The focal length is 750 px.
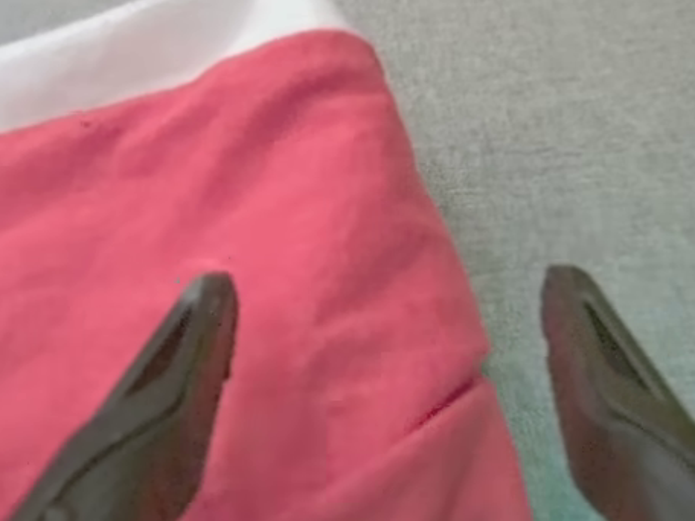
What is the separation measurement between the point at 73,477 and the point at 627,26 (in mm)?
172

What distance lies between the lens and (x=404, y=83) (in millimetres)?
189

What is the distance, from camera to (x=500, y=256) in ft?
0.495

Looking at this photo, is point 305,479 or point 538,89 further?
point 538,89

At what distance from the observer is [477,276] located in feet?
0.487

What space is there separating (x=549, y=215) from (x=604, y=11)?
0.247ft

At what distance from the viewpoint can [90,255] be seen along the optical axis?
0.127 metres

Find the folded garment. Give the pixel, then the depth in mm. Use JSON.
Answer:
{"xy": [9, 358], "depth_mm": 119}

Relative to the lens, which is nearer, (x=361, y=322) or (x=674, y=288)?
(x=361, y=322)

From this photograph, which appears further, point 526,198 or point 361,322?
point 526,198

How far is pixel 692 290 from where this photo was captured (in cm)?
13.9

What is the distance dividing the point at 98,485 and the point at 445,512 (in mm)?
47

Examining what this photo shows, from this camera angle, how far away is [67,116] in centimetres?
13.9

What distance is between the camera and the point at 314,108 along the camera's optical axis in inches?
5.13

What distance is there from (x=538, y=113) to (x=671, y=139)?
30 mm

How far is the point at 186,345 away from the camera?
9.4 cm

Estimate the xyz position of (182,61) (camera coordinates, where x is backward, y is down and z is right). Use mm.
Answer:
(-142, -37, -31)

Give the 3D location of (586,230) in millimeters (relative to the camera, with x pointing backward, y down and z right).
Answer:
(-151, -6, 49)
